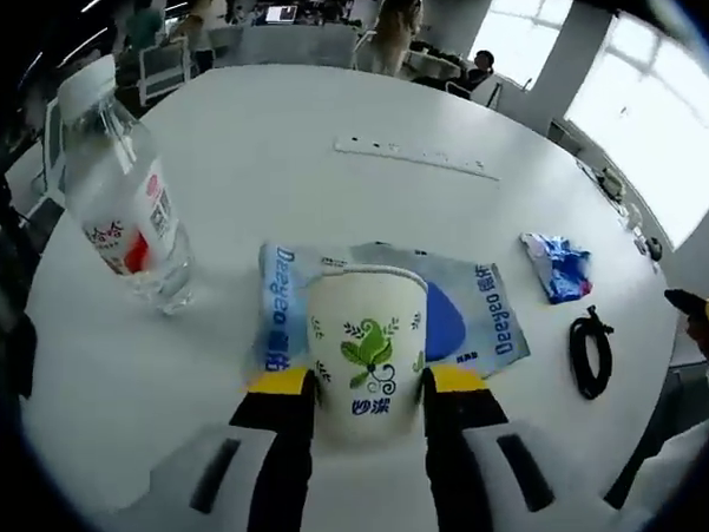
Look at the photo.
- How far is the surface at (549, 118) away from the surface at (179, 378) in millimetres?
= 1802
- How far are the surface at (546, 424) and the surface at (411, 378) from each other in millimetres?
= 196
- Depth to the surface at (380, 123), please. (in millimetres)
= 396
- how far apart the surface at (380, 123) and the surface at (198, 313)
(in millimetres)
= 410
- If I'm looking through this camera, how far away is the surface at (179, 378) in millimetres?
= 133
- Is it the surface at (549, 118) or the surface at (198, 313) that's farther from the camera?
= surface at (549, 118)
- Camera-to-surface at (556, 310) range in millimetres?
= 227
